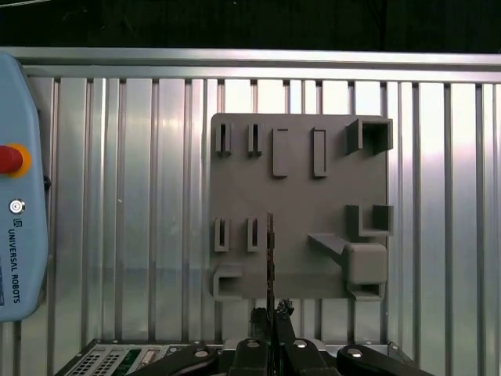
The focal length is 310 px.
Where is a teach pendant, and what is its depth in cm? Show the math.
Position in the image: (16, 187)
Edge pixels: (24, 74), (24, 318)
Span in pixels = 318 - 74 = 244 px
Real span: about 26.7 cm
Distance from the camera = focal length * real span / span in pixels = 310 * 26.7 / 244 = 33.9 cm
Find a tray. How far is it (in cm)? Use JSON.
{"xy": [312, 197], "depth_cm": 36.3}
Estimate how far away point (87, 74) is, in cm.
36.8
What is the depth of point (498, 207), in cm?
37.3
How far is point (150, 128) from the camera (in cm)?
36.8
